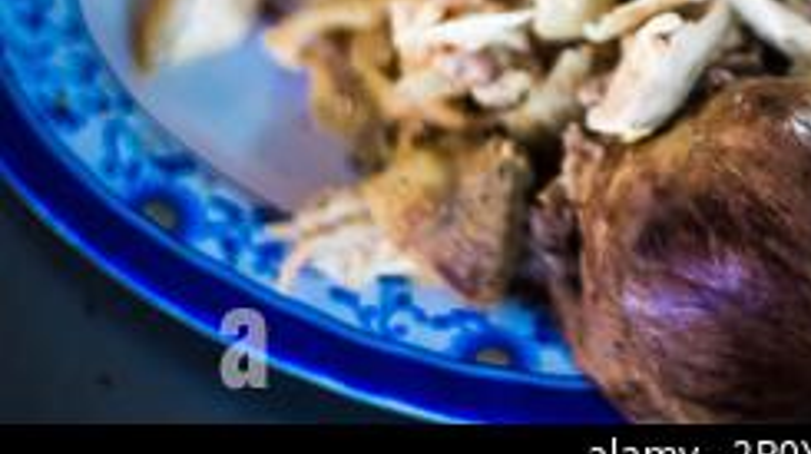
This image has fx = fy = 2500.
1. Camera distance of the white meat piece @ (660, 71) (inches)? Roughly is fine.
approximately 21 in
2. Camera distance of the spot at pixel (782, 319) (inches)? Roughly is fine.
approximately 19 in
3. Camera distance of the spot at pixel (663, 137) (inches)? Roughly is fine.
approximately 20 in
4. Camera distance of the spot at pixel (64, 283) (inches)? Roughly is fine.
approximately 22 in
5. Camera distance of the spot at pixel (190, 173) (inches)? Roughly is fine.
approximately 22 in
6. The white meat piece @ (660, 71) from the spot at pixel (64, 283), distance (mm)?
approximately 145 mm
